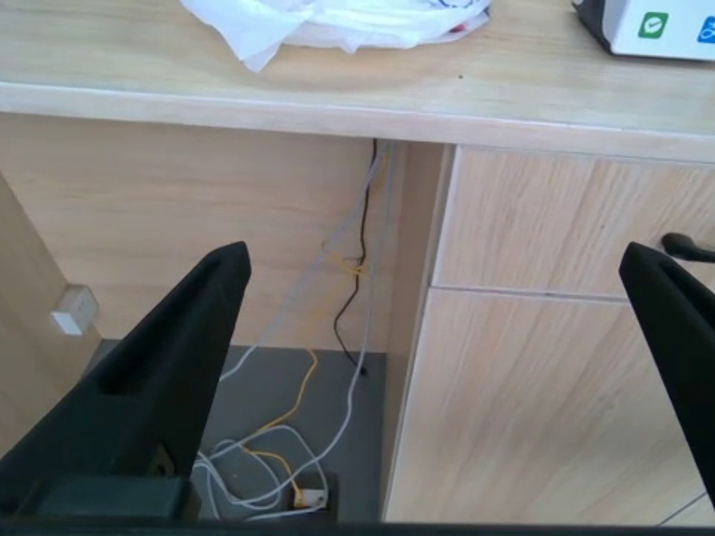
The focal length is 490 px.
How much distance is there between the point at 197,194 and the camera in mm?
970

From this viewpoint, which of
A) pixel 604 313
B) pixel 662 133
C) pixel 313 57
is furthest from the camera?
pixel 604 313

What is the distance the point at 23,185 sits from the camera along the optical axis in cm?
99.8

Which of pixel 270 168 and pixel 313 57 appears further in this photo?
pixel 270 168

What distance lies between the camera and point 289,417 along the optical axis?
1.163 m

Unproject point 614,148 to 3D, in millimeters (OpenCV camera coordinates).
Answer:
(156, -73, 283)

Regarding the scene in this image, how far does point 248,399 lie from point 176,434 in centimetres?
116.5

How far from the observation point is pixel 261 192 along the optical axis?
37.34 inches

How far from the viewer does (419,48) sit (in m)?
0.330

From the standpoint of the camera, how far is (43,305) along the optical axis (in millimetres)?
1110

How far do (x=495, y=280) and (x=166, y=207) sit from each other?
79.8 centimetres

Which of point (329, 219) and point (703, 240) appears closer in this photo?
point (703, 240)

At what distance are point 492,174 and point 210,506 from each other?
102.1 cm

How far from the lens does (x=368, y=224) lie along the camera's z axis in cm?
96.7

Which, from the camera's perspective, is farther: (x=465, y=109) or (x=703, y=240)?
(x=703, y=240)

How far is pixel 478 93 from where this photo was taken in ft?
0.962

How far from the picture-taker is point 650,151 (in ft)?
0.927

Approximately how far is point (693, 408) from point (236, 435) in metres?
1.163

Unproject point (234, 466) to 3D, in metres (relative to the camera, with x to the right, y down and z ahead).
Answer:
(-0.271, 0.443, 1.101)

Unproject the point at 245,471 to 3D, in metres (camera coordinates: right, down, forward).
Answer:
(-0.247, 0.451, 1.094)

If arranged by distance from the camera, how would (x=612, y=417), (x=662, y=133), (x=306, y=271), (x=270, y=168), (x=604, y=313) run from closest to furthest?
(x=662, y=133) < (x=604, y=313) < (x=612, y=417) < (x=270, y=168) < (x=306, y=271)

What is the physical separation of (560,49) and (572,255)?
14.7 cm

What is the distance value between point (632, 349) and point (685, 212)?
183mm
